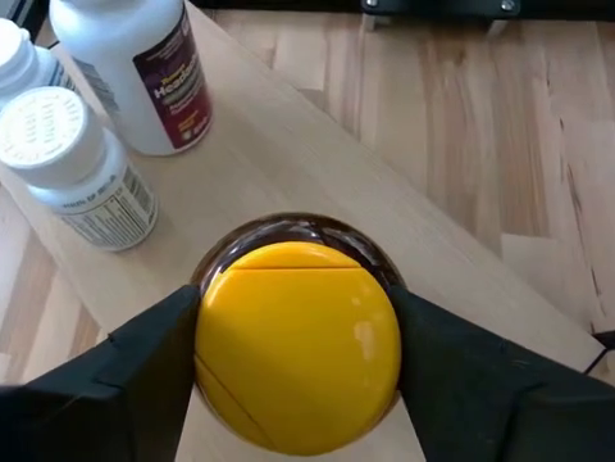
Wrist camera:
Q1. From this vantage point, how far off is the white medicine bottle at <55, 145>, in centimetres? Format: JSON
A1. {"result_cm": 17.5}

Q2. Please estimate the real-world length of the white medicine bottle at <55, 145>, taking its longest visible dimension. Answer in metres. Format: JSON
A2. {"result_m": 0.098}

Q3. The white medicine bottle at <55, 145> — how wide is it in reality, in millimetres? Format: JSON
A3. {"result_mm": 47}

